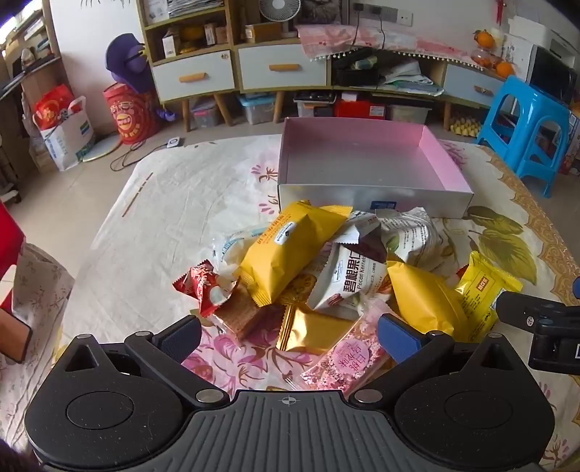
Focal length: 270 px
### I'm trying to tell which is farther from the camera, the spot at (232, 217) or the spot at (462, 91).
The spot at (462, 91) is the more distant one.

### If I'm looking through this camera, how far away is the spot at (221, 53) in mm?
Estimated at 861 millimetres.

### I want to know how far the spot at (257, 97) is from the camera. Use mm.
I'd estimate 1091 millimetres.

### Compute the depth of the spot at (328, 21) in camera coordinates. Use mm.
Estimated at 926 millimetres.

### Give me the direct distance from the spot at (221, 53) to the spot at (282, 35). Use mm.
About 272 millimetres.

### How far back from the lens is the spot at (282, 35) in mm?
Looks like 874 millimetres.

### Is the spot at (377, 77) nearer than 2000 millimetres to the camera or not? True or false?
True

